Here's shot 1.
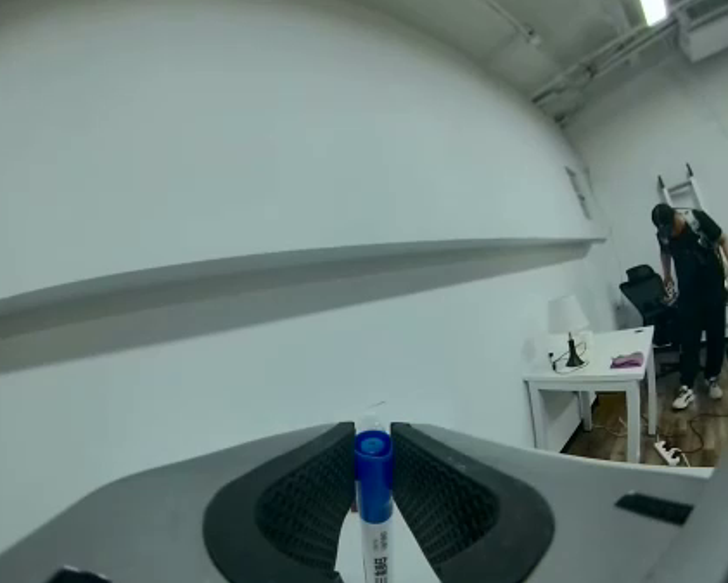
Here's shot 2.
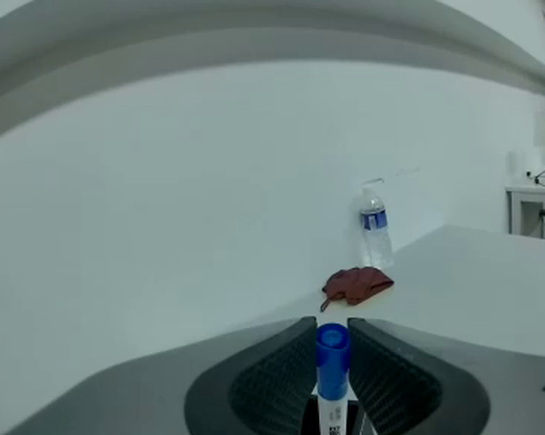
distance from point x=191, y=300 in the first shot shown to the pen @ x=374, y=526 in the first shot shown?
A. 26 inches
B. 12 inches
A

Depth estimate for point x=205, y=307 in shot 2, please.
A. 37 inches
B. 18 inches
B

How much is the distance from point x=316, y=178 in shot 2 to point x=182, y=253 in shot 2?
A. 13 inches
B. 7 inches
A

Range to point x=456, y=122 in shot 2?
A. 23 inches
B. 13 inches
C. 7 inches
A

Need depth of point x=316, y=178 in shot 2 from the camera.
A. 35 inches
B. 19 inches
B

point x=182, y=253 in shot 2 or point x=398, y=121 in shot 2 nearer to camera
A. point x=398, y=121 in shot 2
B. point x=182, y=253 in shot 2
B

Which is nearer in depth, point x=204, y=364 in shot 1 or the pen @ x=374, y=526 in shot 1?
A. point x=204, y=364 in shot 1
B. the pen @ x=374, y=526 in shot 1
B

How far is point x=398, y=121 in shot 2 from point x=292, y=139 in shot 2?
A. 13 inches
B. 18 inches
A

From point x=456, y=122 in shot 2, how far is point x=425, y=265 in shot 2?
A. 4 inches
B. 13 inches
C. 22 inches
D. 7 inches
C

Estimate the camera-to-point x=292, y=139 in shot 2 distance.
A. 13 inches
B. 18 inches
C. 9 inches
B

